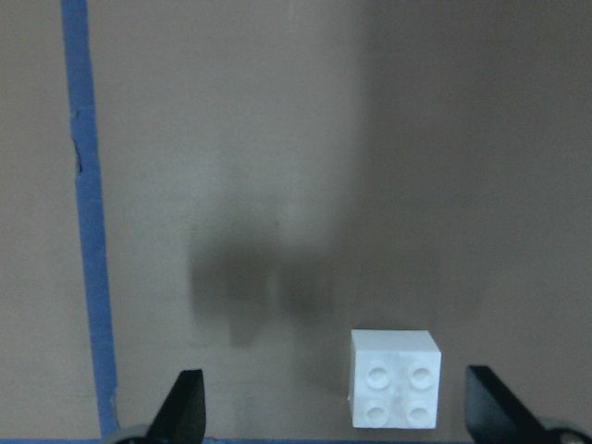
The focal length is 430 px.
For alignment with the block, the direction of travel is right.
